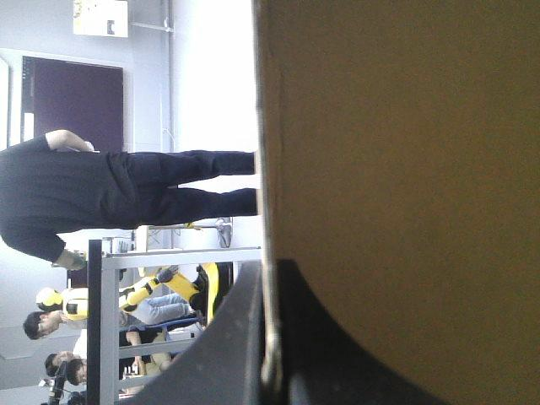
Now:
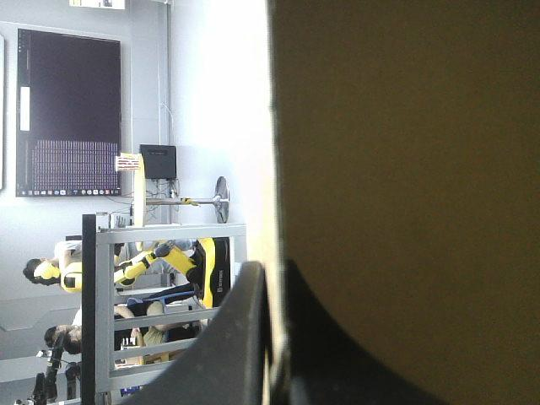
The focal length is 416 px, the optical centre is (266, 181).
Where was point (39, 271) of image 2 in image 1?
[41, 297]
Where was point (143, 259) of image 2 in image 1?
[146, 285]
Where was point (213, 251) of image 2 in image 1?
[216, 276]
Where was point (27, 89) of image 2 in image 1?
[31, 115]
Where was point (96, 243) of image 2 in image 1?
[102, 268]
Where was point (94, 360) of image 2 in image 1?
[98, 388]
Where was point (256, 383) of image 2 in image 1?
on the gripper
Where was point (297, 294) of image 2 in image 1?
on the gripper
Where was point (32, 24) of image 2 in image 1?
[36, 51]
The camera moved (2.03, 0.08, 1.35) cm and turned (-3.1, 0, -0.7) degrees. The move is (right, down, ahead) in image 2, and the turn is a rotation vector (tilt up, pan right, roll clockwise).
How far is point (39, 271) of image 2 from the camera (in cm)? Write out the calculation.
In image 1: (41, 297)
Lens distortion: small
With the camera's turn undone = (41, 297) rotated by (3.1, 0, 0.7) degrees = (43, 270)
Parallax in x = 43 − 39 = 4 px, too small to triangulate
Estimated depth ≈ 368.4 cm
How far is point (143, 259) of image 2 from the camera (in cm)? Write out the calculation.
In image 1: (146, 285)
Lens distortion: small
With the camera's turn undone = (146, 285) rotated by (3.1, 0, 0.7) degrees = (146, 260)
Parallax in x = 146 − 143 = 3 px, too small to triangulate
Estimated depth ≈ 422.9 cm
